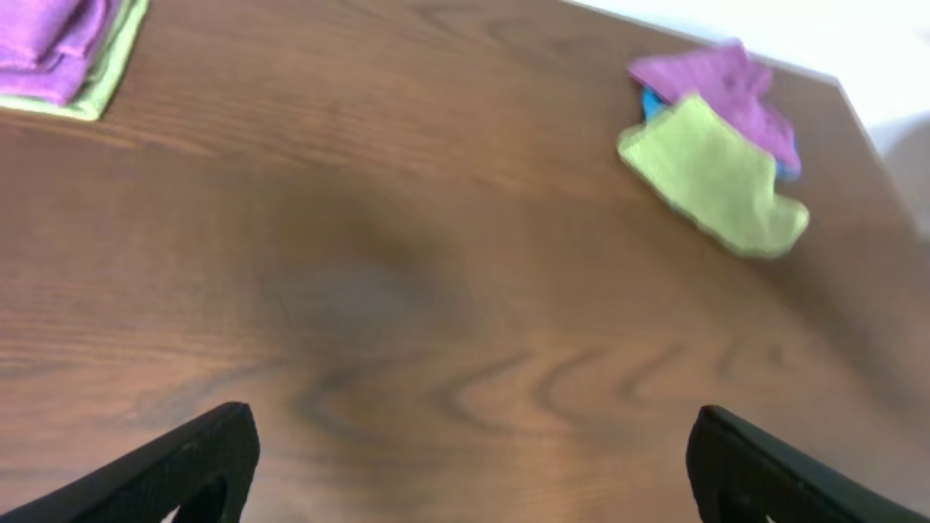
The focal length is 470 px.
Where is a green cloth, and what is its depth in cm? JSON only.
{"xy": [708, 172], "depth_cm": 60.5}
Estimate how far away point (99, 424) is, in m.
0.313
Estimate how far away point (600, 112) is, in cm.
62.8
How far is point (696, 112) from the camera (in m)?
0.612
